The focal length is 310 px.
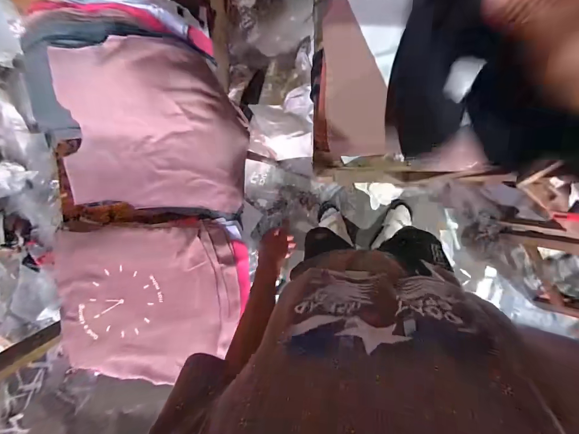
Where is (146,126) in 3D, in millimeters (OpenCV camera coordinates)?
(-331, -210, 720)

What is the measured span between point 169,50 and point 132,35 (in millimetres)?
76

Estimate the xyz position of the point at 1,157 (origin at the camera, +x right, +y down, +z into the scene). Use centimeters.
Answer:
(-141.2, -29.2, 151.9)

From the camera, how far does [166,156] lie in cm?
73.8

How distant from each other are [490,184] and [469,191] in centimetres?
8.0

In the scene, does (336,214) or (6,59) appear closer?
(336,214)

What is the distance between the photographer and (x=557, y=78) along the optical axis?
19.4 cm

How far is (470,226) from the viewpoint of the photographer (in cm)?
134.0

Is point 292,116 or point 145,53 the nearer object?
point 145,53

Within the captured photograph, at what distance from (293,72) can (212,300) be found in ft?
3.455

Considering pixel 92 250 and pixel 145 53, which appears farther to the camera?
pixel 92 250

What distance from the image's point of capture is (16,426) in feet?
5.082

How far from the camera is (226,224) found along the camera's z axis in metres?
0.732

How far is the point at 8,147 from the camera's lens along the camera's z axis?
1.600 meters

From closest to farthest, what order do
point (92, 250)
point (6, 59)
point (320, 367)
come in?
1. point (320, 367)
2. point (92, 250)
3. point (6, 59)

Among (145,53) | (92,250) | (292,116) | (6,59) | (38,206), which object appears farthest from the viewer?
(6,59)

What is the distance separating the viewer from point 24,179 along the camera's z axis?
1596 mm

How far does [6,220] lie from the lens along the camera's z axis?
144.5 cm

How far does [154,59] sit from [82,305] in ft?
1.969

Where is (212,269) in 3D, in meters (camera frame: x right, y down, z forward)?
(-0.177, 0.121, 0.707)

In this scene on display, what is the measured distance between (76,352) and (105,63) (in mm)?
682

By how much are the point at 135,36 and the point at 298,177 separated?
0.903 m

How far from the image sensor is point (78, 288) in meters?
0.748
